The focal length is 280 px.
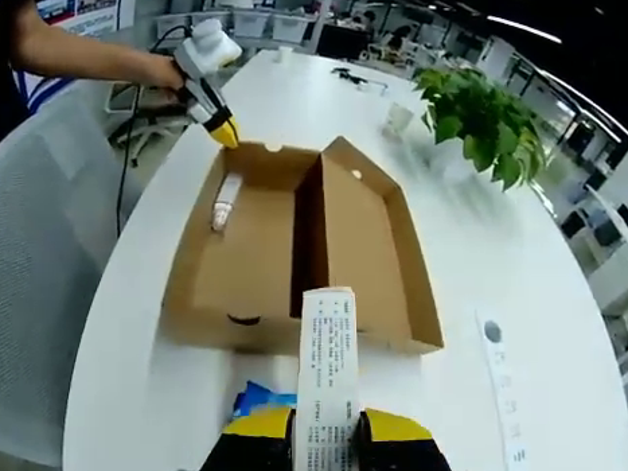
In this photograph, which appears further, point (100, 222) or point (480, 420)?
point (100, 222)

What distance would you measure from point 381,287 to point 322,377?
247mm

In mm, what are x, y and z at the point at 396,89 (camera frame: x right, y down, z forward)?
(395, -748, 1259)

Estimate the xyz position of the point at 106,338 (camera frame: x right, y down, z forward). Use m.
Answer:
(-0.248, 0.110, 0.255)

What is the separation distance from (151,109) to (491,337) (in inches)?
75.11

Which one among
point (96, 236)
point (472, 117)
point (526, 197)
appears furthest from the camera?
point (526, 197)

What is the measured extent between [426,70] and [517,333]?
62.0cm

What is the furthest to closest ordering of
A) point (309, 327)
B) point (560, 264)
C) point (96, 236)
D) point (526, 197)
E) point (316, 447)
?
1. point (526, 197)
2. point (560, 264)
3. point (96, 236)
4. point (309, 327)
5. point (316, 447)

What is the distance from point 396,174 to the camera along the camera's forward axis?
0.621 metres

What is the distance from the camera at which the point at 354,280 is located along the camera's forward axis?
30.2cm

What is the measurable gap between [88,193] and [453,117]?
671 mm

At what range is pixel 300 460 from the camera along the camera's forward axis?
0.266ft

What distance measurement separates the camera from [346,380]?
0.107 metres

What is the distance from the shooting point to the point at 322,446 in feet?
0.281

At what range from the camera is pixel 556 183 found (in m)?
3.337

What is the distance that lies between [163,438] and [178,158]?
480 mm

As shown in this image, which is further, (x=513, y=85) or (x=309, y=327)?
(x=513, y=85)

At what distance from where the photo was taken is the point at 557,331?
417mm

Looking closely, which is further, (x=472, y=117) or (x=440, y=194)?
(x=440, y=194)

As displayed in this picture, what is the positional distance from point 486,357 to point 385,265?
0.216 meters

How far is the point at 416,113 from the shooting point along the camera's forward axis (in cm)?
103.4

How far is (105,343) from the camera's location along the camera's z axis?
0.251 m

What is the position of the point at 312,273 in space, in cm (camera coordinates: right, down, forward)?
(-0.2, 4.5, 33.2)
